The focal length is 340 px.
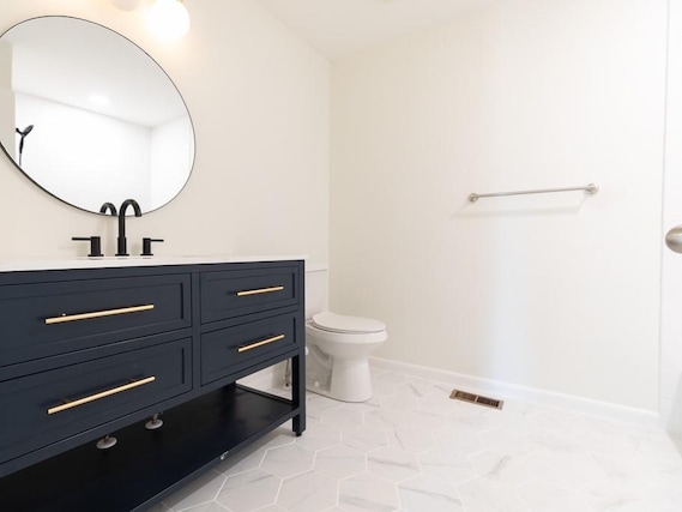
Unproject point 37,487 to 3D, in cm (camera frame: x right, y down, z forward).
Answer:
(-91, 69, 99)

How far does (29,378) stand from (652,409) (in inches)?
94.3

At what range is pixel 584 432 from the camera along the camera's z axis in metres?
1.59

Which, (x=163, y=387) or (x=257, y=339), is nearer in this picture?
(x=163, y=387)

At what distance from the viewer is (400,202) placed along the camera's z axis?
229cm

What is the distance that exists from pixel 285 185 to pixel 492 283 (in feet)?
4.57

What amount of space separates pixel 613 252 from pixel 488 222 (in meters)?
0.60

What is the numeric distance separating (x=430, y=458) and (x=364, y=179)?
68.5 inches

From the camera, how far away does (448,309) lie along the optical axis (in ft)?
6.99

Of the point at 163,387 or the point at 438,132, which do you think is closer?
the point at 163,387

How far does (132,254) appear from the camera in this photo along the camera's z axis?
4.47 feet

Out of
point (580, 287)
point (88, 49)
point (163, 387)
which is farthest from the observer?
point (580, 287)

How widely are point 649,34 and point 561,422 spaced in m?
1.89

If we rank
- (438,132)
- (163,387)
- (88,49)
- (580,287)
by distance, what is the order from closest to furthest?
(163,387)
(88,49)
(580,287)
(438,132)

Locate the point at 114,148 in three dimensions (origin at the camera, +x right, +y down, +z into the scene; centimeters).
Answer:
(-91, -43, 133)

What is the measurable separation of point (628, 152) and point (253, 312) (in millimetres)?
1898

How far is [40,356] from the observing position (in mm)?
766

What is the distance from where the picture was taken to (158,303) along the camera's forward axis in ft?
3.29

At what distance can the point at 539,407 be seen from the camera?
1.83m

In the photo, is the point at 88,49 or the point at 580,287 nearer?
the point at 88,49

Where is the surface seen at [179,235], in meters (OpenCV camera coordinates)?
(-0.74, -0.09, 1.54)

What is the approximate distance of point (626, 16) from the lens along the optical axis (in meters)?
1.64

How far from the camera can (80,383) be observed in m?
0.84
